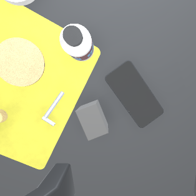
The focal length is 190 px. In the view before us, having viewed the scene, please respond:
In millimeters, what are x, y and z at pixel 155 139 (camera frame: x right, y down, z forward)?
(143, 103, 443)

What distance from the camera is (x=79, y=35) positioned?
0.322 metres

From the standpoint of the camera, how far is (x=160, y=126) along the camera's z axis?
0.440 metres

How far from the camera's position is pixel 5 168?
46.3cm

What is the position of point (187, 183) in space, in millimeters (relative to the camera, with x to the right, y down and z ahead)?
(236, 226, 448)

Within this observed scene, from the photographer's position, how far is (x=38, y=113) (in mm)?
450

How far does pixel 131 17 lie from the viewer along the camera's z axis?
1.396 ft

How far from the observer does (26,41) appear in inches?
17.12

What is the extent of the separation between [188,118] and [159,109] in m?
0.083

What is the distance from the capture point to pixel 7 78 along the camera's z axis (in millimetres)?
442

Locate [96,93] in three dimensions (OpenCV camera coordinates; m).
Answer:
(-0.001, -0.010, 0.441)

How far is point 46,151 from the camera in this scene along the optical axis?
455mm

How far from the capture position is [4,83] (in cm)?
44.7
